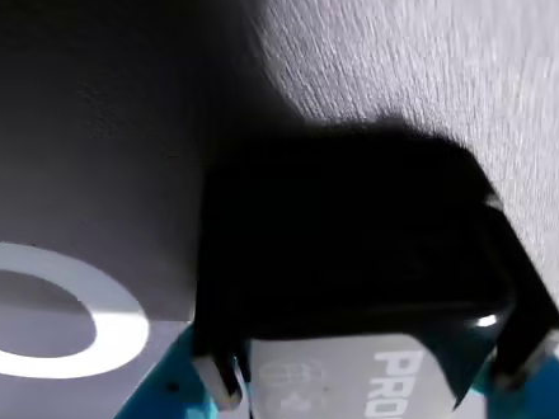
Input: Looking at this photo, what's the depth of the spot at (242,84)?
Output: 80 millimeters
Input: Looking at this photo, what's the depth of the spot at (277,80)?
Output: 81 millimeters
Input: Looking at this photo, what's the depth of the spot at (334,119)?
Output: 87 millimeters
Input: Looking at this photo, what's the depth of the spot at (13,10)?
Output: 68 millimeters
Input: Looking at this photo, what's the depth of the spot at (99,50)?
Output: 73 millimeters
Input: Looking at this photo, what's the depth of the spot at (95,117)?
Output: 82 millimeters
